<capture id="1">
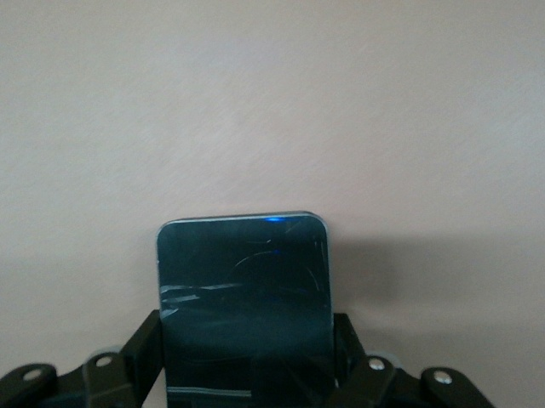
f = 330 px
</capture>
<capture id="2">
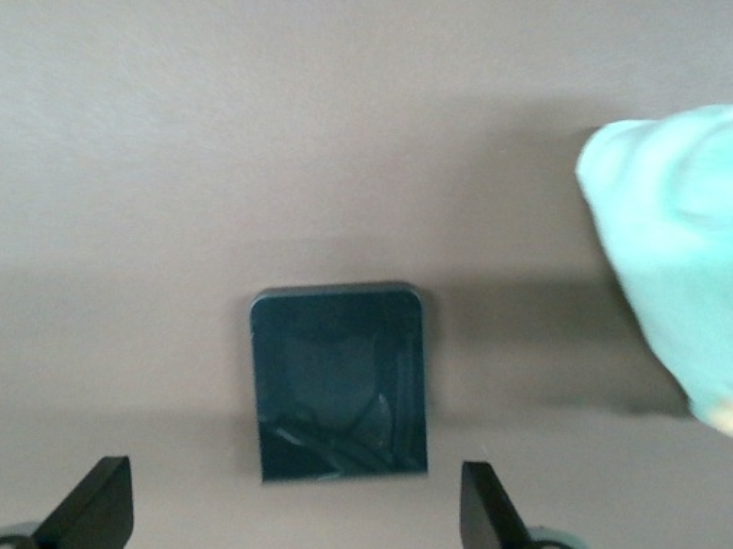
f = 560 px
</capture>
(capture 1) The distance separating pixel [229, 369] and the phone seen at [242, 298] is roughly thirty-one millimetres.
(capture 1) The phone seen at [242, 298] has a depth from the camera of one hundred forty-one millimetres.
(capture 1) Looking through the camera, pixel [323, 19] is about one hundred sixty-one millimetres away.
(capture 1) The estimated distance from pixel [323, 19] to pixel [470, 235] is one hundred twenty-eight millimetres.
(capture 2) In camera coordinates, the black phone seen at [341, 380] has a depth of two hundred forty millimetres.
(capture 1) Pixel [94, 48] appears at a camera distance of one hundred sixty-five millimetres.
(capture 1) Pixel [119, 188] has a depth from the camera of one hundred sixty-three millimetres.
